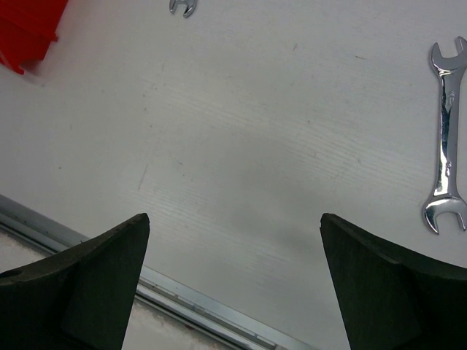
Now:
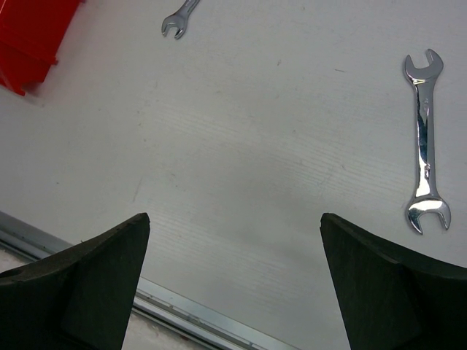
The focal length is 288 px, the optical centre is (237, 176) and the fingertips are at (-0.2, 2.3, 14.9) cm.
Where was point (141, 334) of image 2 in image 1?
[146, 323]
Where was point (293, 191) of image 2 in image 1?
[305, 184]
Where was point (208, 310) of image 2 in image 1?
[212, 301]
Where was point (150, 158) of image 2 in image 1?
[156, 145]
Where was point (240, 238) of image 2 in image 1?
[248, 231]
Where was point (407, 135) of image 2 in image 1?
[428, 129]
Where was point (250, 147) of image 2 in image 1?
[262, 137]
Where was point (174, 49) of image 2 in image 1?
[182, 28]
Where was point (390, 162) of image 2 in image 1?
[409, 158]
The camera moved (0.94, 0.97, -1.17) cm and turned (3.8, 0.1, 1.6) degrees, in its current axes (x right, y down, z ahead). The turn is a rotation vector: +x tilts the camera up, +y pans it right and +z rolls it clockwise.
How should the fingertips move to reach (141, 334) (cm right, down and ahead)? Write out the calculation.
Match in image 1: (146, 323)
Lens distortion: small
Corrected for the turn = (146, 323) rotated by (-3.8, -0.1, -1.6) degrees = (147, 351)
Shift in y = 351 - 334 = 17 px
Pixels from centre = 351 - 176 = 175 px
Depth = (focal length · move down - pixels from centre · move ahead) / shift = (288 · 0.97 - 175 · (-1.17)) / 17 = (279.36 - (-204.75)) / 17 = 484.11 / 17 = 28.5 cm
Right of the camera ≈ -9.6 cm
Down from the camera ≈ 15.8 cm
Offset = (right, down, depth) - fingertips = (-9.6, 15.8, 28.5) - (-0.2, 2.3, 14.9) = (-9.4, 13.5, 13.6) cm
Between the fingers? no
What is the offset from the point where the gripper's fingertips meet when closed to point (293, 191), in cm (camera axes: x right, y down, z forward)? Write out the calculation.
Match in image 1: (305, 184)
Lens distortion: small
Corrected for the turn = (305, 184) rotated by (-3.8, -0.1, -1.6) degrees = (305, 201)
Shift in x = 305 - 293 = 12 px
Pixels from centre = 305 - 237 = 68 px
Depth = (focal length · move right - pixels from centre · move ahead) / shift = (288 · 0.94 - 68 · (-1.17)) / 12 = (270.72 - (-79.56)) / 12 = 350.28 / 12 = 29.2 cm
Right of the camera = (x - centre x) · depth / focal length = (293 - 237) · 29.2 / 288 = 5.7 cm
Down from the camera = (y - centre y) · depth / focal length = (191 - 176) · 29.2 / 288 = 1.5 cm
Offset = (right, down, depth) - fingertips = (5.7, 1.5, 29.2) - (-0.2, 2.3, 14.9) = (5.9, -0.8, 14.3) cm
Between the fingers? no
